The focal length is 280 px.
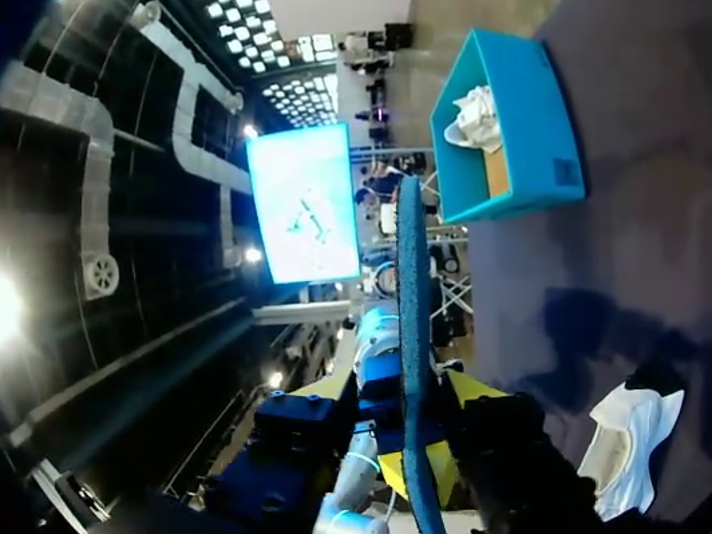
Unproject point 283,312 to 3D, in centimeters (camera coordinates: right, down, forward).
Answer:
(-175.4, 106.7, 650.9)

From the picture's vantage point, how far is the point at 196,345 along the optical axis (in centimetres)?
476.9

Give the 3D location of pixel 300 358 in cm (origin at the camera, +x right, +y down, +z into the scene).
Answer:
(-150.2, 235.2, 702.3)

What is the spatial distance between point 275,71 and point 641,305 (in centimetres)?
802.2

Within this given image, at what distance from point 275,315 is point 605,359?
6.745 m

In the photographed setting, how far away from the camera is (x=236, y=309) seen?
604.0 centimetres

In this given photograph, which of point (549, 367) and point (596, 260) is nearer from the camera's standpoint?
point (596, 260)

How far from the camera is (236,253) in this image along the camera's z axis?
6174 mm

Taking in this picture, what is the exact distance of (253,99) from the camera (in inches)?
249.24

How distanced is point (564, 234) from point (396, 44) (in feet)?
18.467

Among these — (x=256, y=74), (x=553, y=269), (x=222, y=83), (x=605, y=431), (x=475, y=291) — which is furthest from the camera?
(x=256, y=74)

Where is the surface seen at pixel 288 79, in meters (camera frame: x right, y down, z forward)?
(-1.959, -4.825, 6.044)

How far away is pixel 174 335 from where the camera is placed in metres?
4.314

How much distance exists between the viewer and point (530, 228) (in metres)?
0.490

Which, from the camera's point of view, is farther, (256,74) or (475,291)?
(256,74)

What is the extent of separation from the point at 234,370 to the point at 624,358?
21.698 feet

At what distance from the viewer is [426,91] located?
3.631 m

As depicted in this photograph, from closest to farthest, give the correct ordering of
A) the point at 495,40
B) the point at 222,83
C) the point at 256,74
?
the point at 495,40
the point at 222,83
the point at 256,74

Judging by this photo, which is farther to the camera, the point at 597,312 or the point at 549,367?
the point at 549,367

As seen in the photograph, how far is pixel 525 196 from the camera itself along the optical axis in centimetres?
31.5

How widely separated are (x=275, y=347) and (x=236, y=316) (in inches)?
61.46

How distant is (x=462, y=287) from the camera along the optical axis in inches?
116.65

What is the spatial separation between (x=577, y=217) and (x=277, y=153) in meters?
1.597
